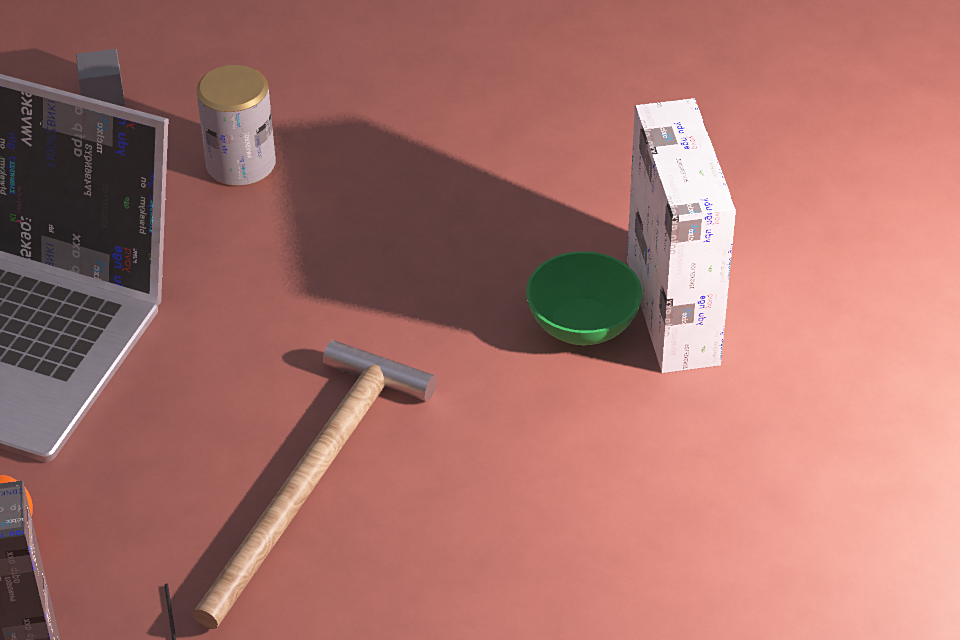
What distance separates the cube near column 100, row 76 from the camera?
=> 8.0 ft
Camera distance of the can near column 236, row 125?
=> 7.6 ft
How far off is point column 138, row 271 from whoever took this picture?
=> 7.4 ft
